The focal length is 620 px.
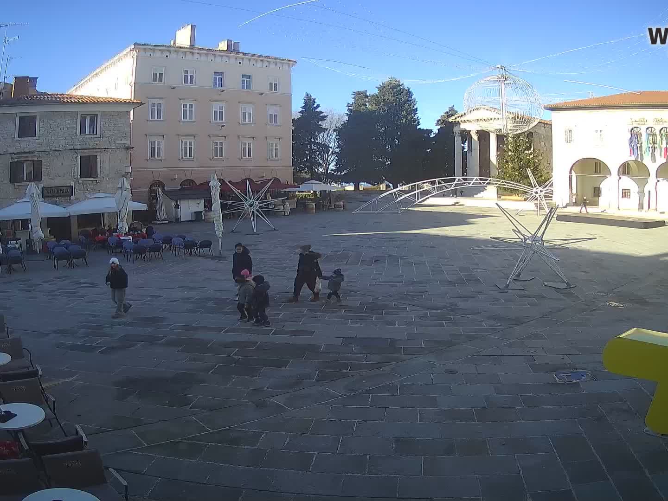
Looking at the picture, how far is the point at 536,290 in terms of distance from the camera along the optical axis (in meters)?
14.4

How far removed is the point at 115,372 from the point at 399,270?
10.2 metres

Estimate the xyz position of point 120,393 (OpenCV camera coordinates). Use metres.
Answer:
(-2.66, 1.78, 7.69)

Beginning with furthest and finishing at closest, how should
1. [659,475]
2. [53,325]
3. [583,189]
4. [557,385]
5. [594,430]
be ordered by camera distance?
[583,189] > [53,325] > [557,385] > [594,430] > [659,475]

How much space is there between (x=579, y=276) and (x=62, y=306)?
12556 millimetres

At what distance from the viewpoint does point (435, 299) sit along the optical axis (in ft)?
44.0

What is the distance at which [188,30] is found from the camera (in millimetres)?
43713

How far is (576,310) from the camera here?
40.3 ft

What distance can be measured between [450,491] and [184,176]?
128 ft

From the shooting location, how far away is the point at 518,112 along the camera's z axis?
3962cm

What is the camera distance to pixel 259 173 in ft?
149

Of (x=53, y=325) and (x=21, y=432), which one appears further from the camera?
(x=53, y=325)

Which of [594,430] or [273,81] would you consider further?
[273,81]

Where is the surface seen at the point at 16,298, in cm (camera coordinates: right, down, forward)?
(-730, 111, 1411)

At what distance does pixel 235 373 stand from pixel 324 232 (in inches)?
823

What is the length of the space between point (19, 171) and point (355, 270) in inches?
692

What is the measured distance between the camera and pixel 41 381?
26.5ft

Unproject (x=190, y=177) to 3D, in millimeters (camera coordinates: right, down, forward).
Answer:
(-9772, -4957, 42127)

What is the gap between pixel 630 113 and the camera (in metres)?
36.9

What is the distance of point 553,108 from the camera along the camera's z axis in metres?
41.0

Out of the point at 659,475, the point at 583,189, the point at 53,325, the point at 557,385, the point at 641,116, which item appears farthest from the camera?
the point at 583,189

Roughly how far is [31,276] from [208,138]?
1053 inches
